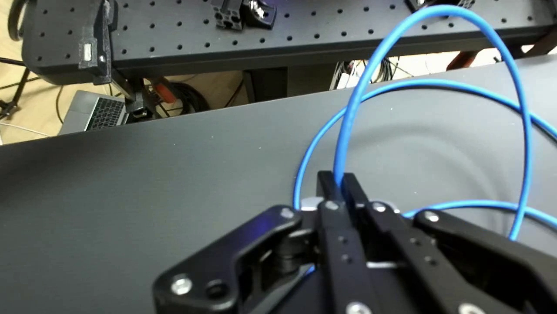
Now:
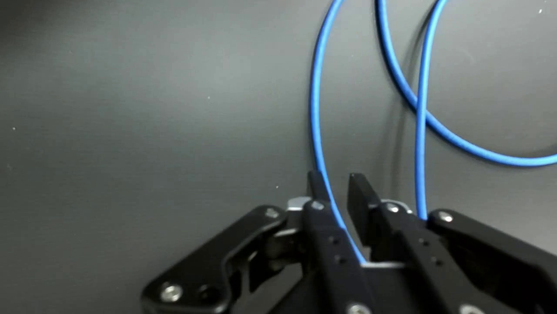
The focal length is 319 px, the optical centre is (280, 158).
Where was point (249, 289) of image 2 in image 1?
on the gripper
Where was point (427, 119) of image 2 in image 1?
out of view
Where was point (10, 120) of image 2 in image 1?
out of view
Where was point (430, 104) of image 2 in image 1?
out of view
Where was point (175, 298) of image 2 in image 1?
on the gripper
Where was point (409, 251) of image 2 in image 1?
on the gripper
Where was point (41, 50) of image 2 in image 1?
out of view
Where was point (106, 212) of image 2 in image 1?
out of view
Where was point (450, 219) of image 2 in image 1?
on the gripper
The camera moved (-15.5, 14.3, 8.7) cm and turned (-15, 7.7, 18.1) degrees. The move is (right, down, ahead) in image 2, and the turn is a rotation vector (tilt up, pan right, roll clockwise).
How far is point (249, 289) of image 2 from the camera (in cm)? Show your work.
Same point in image 1: it moves with the camera, so can't triangulate
Depth by eye: about 11.1 cm
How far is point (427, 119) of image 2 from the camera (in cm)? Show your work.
Same point in image 1: out of view, so can't triangulate
Depth by eye: about 23.0 cm
